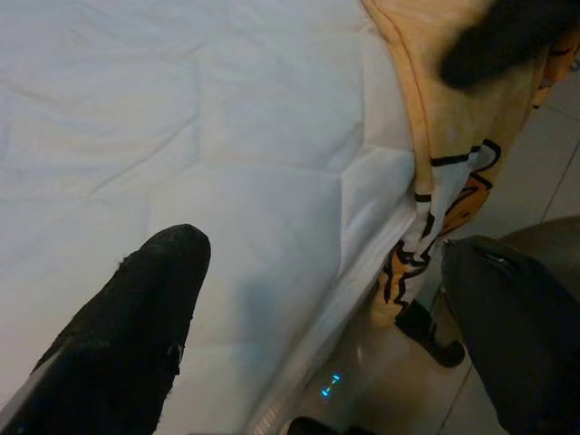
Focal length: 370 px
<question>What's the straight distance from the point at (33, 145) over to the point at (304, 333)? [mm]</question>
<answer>around 201 mm</answer>
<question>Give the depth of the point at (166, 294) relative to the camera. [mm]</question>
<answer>around 74 mm</answer>
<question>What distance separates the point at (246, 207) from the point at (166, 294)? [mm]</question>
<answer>around 141 mm</answer>
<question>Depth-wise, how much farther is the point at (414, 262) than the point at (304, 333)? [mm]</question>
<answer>around 79 mm</answer>
